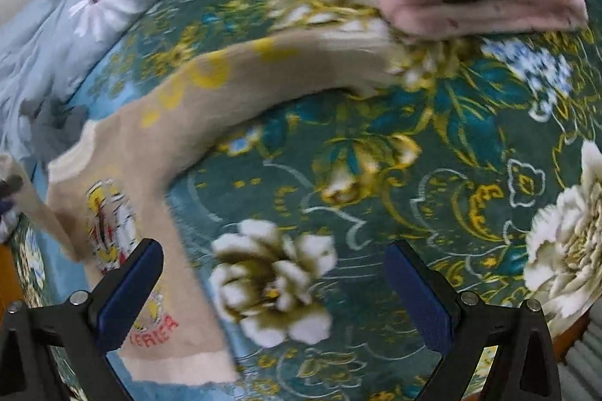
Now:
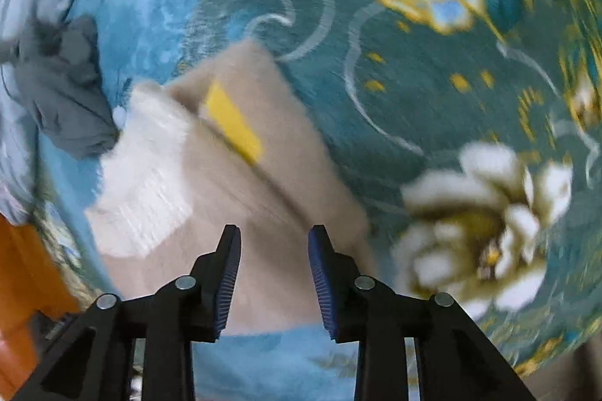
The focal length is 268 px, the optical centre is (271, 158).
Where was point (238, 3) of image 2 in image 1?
hidden
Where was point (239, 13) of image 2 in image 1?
hidden
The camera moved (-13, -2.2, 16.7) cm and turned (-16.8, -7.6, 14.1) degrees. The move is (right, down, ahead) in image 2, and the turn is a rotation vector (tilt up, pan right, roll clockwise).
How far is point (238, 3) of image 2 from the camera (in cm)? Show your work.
Same point in image 1: hidden, so can't triangulate
Depth ≈ 19.7 cm
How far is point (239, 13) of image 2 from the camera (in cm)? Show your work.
Same point in image 1: hidden, so can't triangulate
Depth ≈ 19.9 cm
